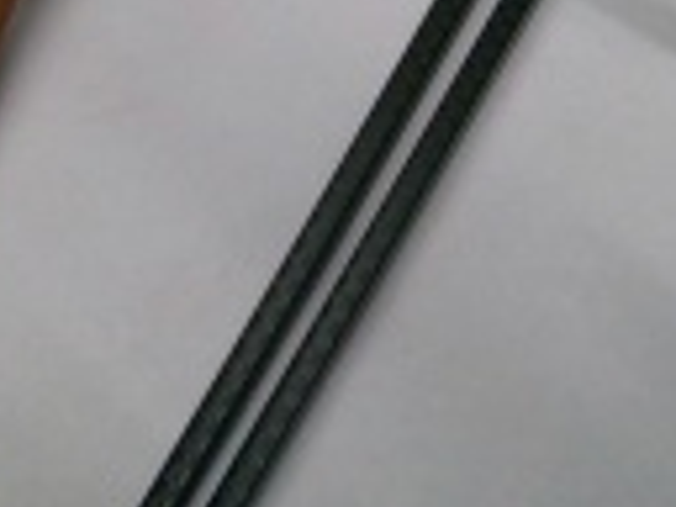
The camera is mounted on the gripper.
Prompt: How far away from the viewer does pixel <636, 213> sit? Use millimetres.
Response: Its depth is about 180 millimetres.

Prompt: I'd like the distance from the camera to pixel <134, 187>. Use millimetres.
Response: 182 millimetres.

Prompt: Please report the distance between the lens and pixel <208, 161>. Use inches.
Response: The depth is 7.3 inches.

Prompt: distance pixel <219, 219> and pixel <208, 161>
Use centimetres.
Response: That's roughly 1.2 centimetres.

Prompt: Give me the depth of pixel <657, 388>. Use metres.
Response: Somewhere near 0.163 metres.

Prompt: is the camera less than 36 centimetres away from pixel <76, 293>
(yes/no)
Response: yes

